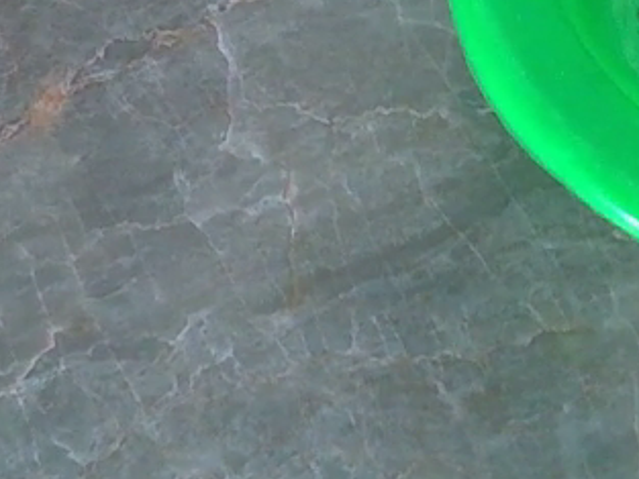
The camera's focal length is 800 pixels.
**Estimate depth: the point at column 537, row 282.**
Close to 0.225 meters.

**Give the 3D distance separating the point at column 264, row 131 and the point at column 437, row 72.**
Just about 0.053 meters.

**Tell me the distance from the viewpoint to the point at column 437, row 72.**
Depth: 0.227 meters.

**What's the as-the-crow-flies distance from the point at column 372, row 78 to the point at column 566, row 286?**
I get 0.078 meters.

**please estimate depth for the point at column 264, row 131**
0.236 meters.

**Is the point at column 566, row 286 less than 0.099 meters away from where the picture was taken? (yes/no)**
no

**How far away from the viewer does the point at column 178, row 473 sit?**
Around 0.246 meters.

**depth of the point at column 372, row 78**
Roughly 0.230 meters.

